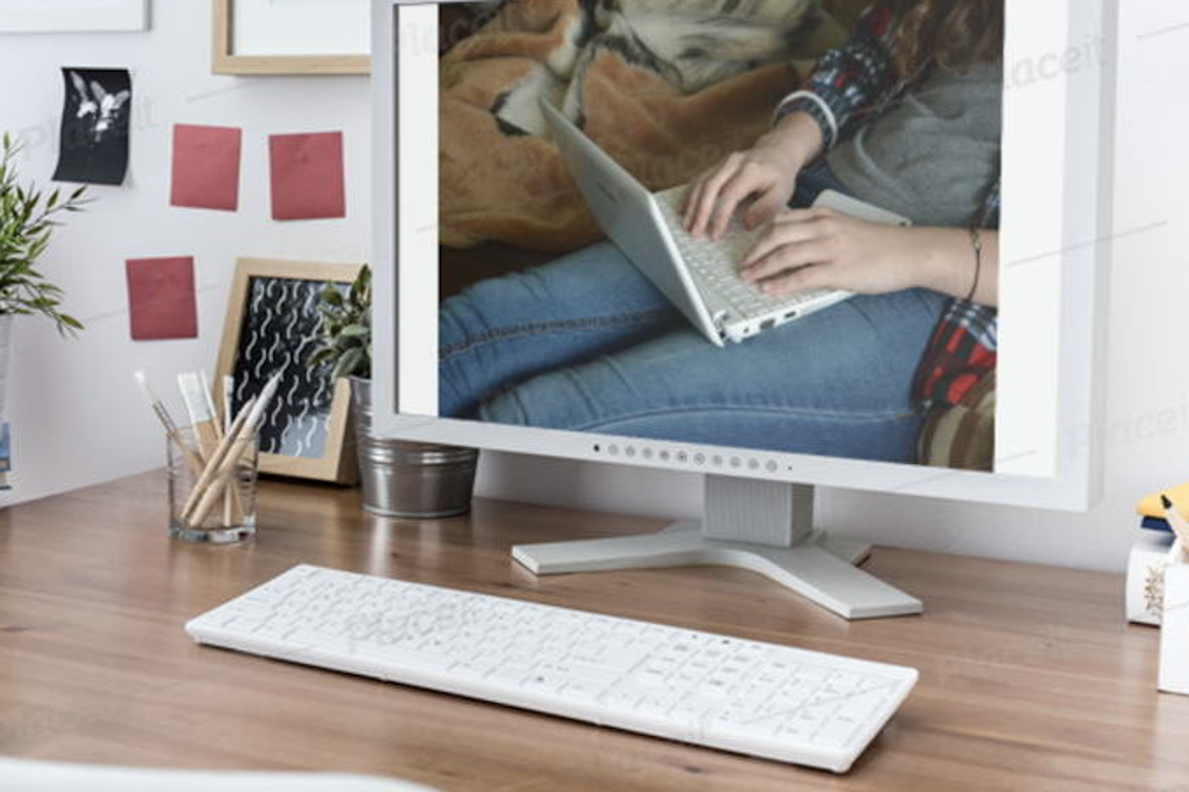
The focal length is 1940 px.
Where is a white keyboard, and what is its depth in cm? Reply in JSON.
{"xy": [569, 664], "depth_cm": 108.3}
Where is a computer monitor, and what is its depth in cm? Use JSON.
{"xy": [678, 127], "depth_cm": 128.1}
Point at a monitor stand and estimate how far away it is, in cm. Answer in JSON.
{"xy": [748, 545], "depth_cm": 132.9}
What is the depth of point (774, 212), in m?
1.252
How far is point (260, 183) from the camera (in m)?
1.627
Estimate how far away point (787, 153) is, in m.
1.247
